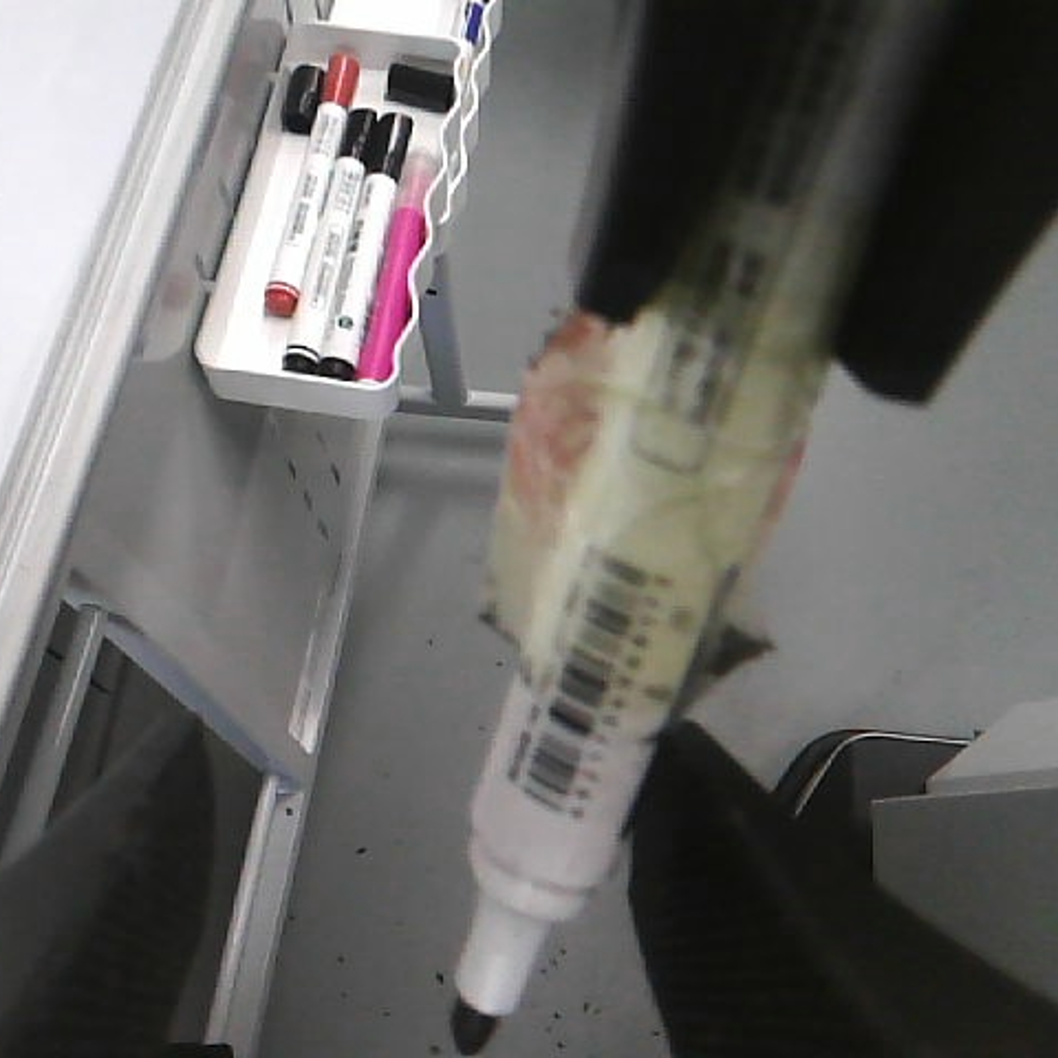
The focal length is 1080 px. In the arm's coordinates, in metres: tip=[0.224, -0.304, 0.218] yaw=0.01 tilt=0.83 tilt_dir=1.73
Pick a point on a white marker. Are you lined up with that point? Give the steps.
White marker: pixel (389, 142)
Spot straight below the gripper: (564, 1003)
Error right in the picture ~ -0.055 m
Error up in the picture ~ 0.338 m
Picture right, in the arm's axes = (cos(yaw), sin(yaw)) = (cos(0.01), sin(0.01)) = (1.000, 0.010)
Picture up, in the arm's axes = (-sin(yaw), cos(yaw)) = (-0.010, 1.000)
Move = error right * picture right + error up * picture up = -0.055 * (1.000, 0.010) + 0.338 * (-0.010, 1.000) = (-0.058, 0.337) m
Goal = tip + move = (0.224, -0.304) + (-0.058, 0.337) = (0.166, 0.033) m
Length of the move = sqrt((-0.058)**2 + 0.337**2) = 0.342 m
Lined up (within 0.02 m)? 0.342 >= 0.02, so no
